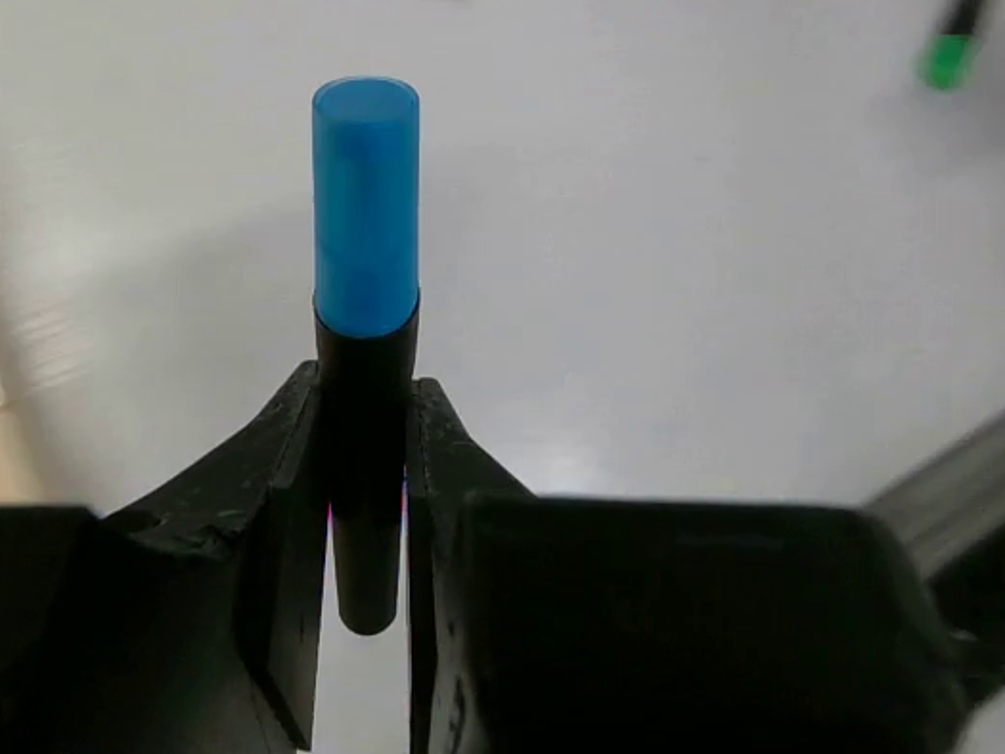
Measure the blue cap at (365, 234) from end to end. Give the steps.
Physical size ≈ 3.5 cm
Edges: (365, 79), (365, 337)
Size in the image = 337 − 79 = 258 px
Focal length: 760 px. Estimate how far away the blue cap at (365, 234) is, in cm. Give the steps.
Depth = focal length × physical size ÷ size in the image = 760 × 3.5 ÷ 258 = 10.3 cm
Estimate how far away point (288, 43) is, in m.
0.370
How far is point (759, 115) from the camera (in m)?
0.488
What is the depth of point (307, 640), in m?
0.100
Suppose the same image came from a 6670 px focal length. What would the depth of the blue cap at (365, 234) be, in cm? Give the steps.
Depth = focal length × physical size ÷ size in the image = 6670 × 3.5 ÷ 258 = 90.5 cm
